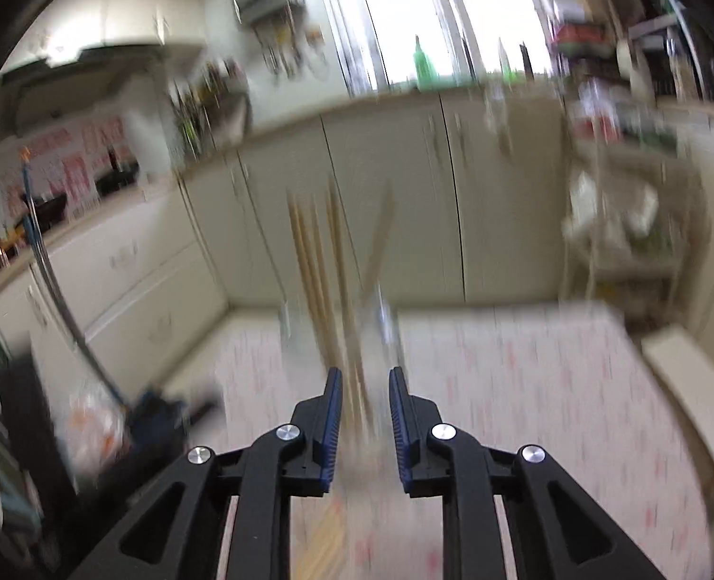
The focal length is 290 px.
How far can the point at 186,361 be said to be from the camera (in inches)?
44.95

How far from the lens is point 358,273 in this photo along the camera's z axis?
1078 mm

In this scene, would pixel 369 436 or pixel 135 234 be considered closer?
pixel 369 436

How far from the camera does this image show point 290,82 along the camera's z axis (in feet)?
4.060

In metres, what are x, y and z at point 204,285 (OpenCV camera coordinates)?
(-0.731, -0.028, 1.260)

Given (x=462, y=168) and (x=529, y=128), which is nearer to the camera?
(x=529, y=128)

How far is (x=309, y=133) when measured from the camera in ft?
2.791

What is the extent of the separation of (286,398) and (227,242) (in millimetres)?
1101

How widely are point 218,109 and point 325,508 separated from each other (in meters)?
1.819

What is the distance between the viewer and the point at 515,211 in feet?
2.494

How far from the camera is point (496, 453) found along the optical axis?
69 millimetres

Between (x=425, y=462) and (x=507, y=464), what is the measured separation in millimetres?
26

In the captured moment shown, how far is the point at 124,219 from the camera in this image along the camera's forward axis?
0.847 metres

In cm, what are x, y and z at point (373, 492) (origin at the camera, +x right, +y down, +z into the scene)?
(1.1, 14.6, 17.4)

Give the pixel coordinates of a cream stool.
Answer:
[697, 392]

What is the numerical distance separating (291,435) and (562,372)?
9.98 inches

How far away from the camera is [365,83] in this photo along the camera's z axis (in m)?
1.200

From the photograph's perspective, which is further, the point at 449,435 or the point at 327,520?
the point at 327,520
